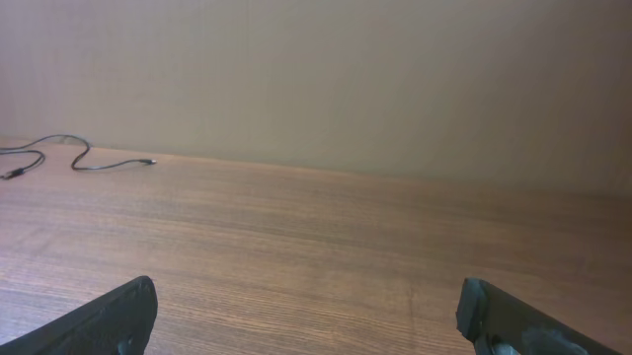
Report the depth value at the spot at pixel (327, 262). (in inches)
15.3 inches
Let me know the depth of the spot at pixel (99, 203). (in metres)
0.490 metres
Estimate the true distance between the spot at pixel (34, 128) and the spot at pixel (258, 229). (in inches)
25.3 inches
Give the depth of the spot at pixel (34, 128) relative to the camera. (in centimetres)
71.6 centimetres
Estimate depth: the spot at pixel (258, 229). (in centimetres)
44.7 centimetres
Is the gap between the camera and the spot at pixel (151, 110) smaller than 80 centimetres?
Yes
